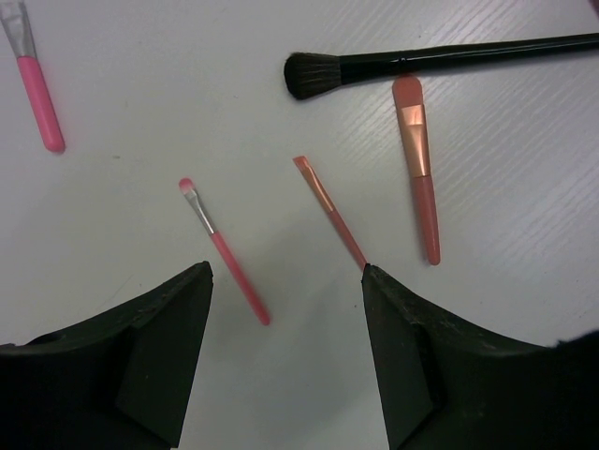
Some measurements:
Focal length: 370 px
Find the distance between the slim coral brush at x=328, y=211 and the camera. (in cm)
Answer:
Roughly 21.8cm from the viewpoint.
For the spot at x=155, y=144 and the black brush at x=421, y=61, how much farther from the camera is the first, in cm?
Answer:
Around 3.1cm deeper.
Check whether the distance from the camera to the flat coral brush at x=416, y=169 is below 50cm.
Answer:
Yes
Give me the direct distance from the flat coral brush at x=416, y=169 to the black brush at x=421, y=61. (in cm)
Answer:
roughly 5.8cm
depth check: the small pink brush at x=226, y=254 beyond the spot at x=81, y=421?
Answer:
Yes
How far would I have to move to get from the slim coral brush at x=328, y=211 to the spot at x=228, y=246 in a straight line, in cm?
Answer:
I'd say 6.6cm.
